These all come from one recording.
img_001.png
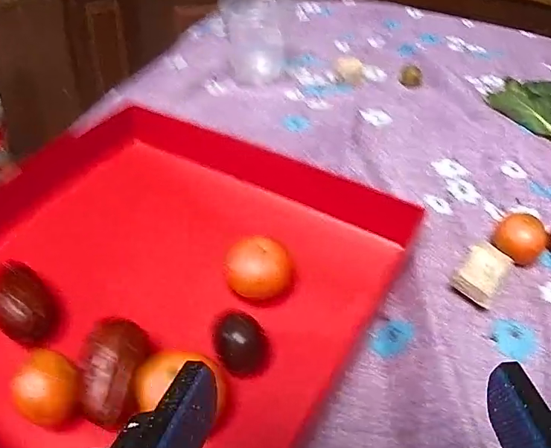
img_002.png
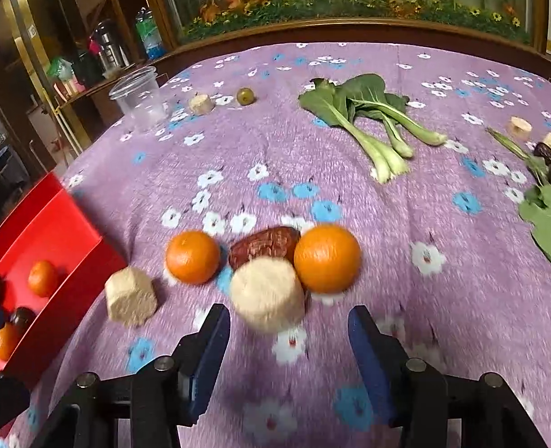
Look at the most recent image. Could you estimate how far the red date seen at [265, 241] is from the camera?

150 mm

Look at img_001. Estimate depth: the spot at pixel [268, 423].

184 mm

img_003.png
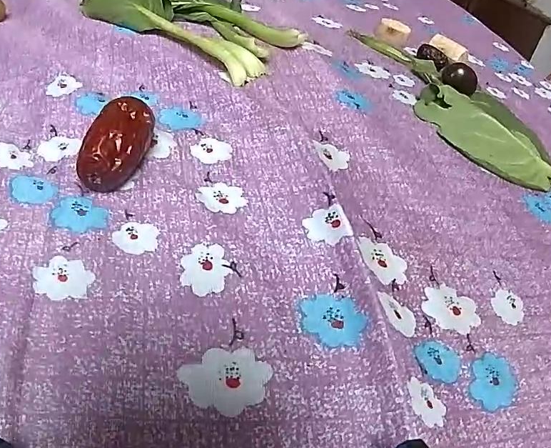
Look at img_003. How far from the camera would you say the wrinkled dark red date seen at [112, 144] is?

158 mm

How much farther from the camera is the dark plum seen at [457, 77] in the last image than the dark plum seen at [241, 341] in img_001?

106 mm

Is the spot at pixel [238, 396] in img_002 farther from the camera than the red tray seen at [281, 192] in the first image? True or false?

false

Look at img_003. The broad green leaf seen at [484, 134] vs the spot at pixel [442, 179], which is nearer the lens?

the spot at pixel [442, 179]

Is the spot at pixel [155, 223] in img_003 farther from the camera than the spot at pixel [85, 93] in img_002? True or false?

false

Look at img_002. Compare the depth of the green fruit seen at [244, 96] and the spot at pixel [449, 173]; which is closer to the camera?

the spot at pixel [449, 173]

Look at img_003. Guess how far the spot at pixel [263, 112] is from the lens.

214 mm

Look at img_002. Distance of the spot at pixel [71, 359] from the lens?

141 mm

